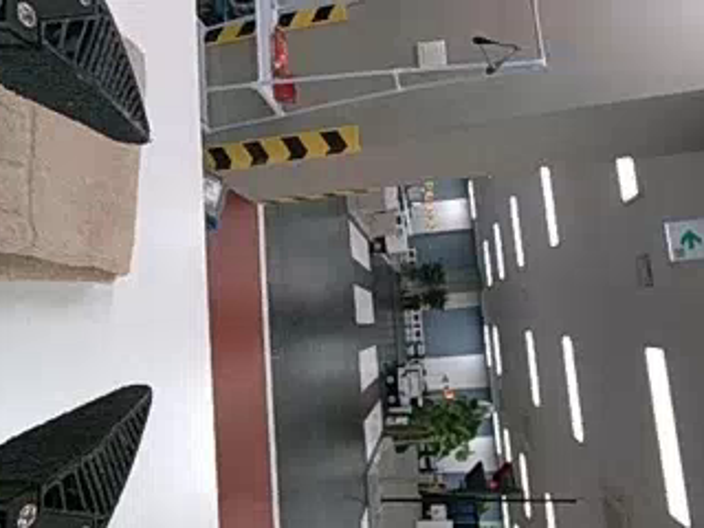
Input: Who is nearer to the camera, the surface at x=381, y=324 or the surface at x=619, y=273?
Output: surface at x=619, y=273
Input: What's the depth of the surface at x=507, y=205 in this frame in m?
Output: 9.09
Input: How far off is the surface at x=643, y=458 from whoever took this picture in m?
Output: 4.08
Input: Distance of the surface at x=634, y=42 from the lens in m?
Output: 1.99
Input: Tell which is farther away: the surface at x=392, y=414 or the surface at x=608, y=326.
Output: surface at x=392, y=414
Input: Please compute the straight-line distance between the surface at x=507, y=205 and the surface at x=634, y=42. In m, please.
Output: 7.31
